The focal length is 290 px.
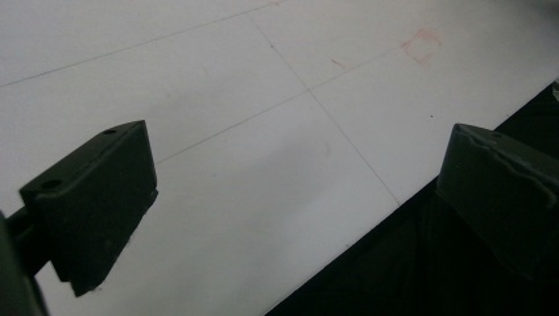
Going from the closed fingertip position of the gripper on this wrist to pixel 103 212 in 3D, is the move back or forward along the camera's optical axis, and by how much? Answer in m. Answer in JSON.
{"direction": "back", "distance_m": 0.042}

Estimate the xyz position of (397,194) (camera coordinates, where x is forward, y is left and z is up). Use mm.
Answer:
(200, -82, -25)

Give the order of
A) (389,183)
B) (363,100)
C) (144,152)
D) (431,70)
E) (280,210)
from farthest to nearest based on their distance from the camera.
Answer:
(431,70) → (363,100) → (389,183) → (280,210) → (144,152)

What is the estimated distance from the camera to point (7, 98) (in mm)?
174

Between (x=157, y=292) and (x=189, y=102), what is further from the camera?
(x=189, y=102)

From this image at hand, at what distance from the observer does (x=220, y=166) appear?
0.600 ft

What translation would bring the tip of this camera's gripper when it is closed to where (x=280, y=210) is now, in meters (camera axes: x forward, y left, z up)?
(0.071, 0.004, -0.037)

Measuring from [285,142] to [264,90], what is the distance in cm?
4.6

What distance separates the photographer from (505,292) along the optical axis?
0.596 ft

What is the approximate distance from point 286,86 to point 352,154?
0.07 metres

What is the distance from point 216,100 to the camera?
203 millimetres

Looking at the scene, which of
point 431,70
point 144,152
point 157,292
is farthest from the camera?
point 431,70

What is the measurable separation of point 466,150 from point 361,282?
0.12 metres

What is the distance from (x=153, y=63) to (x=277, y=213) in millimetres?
139

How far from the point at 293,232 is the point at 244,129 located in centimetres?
7.6

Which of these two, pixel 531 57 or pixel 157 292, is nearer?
pixel 157 292

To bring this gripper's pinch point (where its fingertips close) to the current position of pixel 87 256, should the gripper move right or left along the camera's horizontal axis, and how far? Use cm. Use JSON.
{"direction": "left", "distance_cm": 4.6}

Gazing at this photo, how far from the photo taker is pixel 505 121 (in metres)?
0.25

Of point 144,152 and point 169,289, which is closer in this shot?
point 144,152

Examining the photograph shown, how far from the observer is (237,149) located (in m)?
0.19

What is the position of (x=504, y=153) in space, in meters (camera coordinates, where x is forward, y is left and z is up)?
(0.068, -0.053, 0.001)

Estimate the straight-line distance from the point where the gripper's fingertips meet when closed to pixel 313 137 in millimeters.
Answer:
100

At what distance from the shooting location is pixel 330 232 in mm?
179

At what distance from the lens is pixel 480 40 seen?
0.30m

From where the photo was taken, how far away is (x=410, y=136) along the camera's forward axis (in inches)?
8.82

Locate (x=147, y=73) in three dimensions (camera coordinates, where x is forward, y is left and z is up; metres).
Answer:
(0.201, 0.094, 0.060)

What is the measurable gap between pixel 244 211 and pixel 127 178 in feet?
0.34
